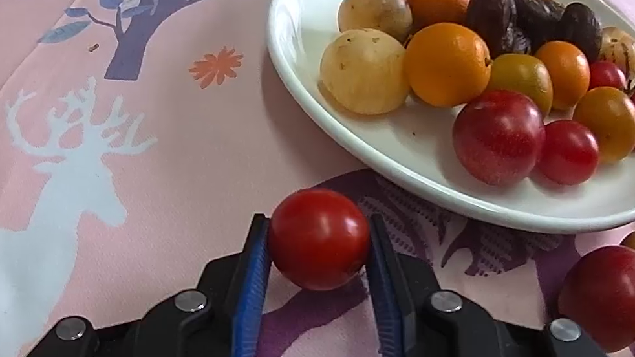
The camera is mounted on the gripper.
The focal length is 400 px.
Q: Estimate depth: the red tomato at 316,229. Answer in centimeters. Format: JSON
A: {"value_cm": 10.6}
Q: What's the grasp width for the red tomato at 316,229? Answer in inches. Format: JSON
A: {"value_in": 1.1}
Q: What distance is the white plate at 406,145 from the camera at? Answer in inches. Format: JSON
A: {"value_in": 6.9}
